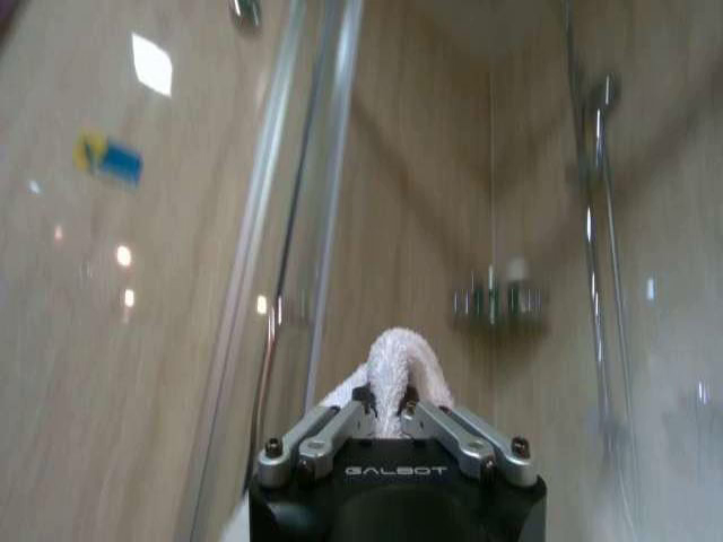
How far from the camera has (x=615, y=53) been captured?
1.107 m

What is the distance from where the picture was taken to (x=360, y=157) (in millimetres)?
1151

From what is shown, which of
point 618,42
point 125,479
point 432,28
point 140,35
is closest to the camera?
point 125,479

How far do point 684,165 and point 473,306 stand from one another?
23.97 inches

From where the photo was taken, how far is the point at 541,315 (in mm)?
1146

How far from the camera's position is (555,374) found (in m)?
1.079

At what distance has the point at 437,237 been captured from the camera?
1244mm

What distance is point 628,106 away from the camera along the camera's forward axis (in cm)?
103.6

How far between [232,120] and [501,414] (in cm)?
105.6

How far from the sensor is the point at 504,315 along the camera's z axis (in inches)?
49.50

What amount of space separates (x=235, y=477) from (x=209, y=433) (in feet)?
0.288

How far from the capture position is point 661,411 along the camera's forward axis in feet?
2.671

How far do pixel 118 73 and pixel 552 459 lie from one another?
1330 mm

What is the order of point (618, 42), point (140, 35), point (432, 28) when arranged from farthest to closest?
point (432, 28)
point (618, 42)
point (140, 35)

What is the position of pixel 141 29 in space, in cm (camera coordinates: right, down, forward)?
(-54.3, -44.4, 89.3)

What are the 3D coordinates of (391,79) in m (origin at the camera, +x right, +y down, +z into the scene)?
(0.094, -0.513, 1.299)

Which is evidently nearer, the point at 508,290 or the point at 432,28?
the point at 508,290

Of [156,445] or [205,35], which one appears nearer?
[156,445]

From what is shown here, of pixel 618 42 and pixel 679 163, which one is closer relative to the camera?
pixel 679 163

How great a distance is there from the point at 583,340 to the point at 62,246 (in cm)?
124.1

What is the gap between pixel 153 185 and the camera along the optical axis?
82.4 centimetres

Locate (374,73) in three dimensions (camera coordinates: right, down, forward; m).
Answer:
(0.033, -0.513, 1.263)

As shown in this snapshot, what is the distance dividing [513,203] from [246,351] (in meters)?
1.008
